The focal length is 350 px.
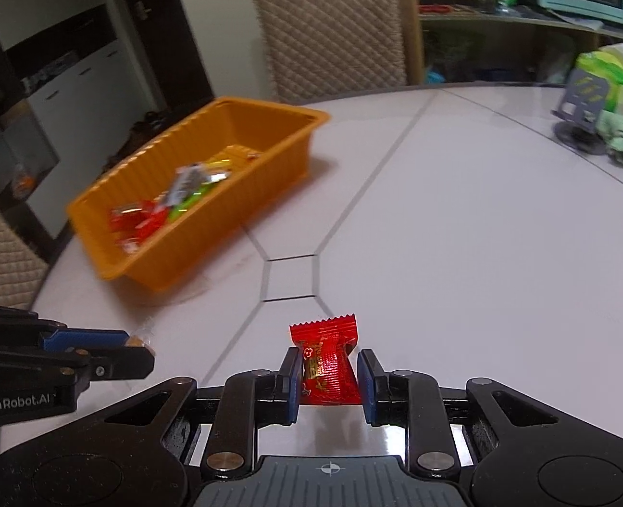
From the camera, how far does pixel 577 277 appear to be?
24.1 centimetres

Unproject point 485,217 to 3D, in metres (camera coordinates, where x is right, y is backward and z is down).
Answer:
(0.162, -0.308, -0.035)

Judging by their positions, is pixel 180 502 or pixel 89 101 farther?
pixel 89 101

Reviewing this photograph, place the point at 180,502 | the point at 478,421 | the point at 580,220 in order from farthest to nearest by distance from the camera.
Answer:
the point at 580,220
the point at 478,421
the point at 180,502

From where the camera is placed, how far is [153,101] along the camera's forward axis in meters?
2.787

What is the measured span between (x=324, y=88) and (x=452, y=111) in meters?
0.717

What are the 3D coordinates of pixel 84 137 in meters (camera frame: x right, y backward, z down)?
(-1.576, -2.041, -0.815)

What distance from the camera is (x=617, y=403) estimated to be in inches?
6.46

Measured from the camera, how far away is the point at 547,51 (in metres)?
0.931

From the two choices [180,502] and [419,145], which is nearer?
[180,502]

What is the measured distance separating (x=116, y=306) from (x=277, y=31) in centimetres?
96.6

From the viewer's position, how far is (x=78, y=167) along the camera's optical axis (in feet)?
6.595

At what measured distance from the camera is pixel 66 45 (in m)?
1.865

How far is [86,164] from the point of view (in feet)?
6.810

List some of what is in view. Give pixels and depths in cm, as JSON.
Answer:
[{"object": "phone stand", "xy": [581, 104], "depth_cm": 32.4}, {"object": "basket", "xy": [283, 164], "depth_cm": 36.4}, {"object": "red wrapped candy", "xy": [329, 364], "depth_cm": 14.0}, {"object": "quilted chair", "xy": [336, 32], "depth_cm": 94.9}]

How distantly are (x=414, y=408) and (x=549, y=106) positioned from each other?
0.566 meters

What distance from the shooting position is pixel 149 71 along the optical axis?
2646 millimetres

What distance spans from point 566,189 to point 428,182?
156 mm
